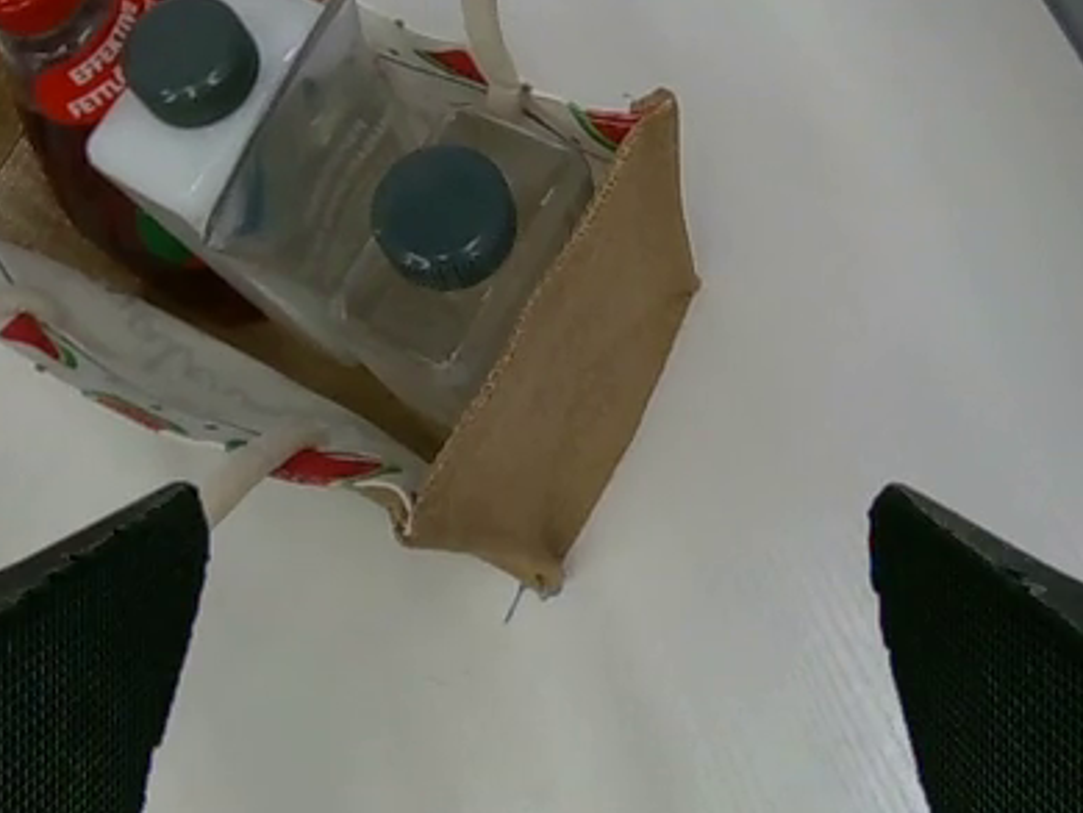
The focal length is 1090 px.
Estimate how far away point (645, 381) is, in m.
0.414
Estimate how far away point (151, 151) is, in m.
0.305
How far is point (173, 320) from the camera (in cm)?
39.8
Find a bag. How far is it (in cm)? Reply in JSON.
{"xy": [498, 486], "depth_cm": 30.7}
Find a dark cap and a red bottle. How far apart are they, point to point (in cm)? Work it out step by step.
Dark cap: pixel (190, 51), depth ≈ 29.3 cm
Red bottle: pixel (62, 9), depth ≈ 29.7 cm
Gap in the image plane ≈ 3.9 cm
Depth gap = 29.7 − 29.3 = 0.4 cm
Straight-line distance = √(gap in the image plane² + depth gap²) = √(3.9² + 0.4²) = 3.9 cm
